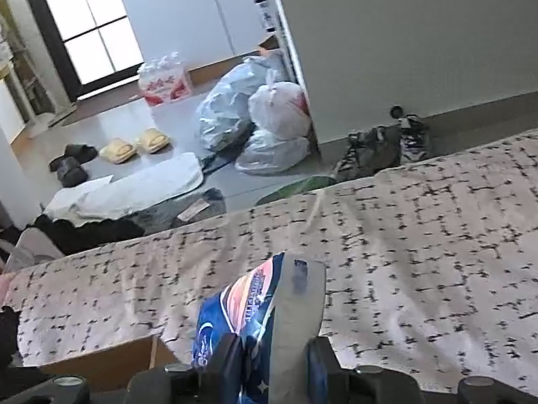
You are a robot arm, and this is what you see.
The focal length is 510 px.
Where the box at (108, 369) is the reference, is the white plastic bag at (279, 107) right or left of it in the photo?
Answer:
right
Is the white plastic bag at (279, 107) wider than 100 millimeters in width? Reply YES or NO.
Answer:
YES
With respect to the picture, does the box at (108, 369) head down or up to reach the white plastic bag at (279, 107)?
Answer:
up
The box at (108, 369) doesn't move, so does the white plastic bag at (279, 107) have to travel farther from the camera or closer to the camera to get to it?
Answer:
closer
